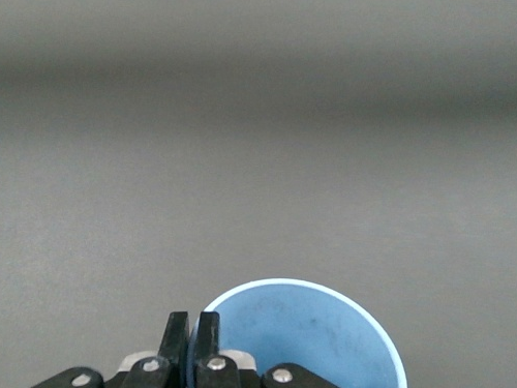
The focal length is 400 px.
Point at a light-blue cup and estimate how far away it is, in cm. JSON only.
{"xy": [284, 321], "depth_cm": 17.9}
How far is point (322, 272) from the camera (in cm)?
36.9
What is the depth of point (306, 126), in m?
0.421
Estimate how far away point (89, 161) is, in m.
0.402
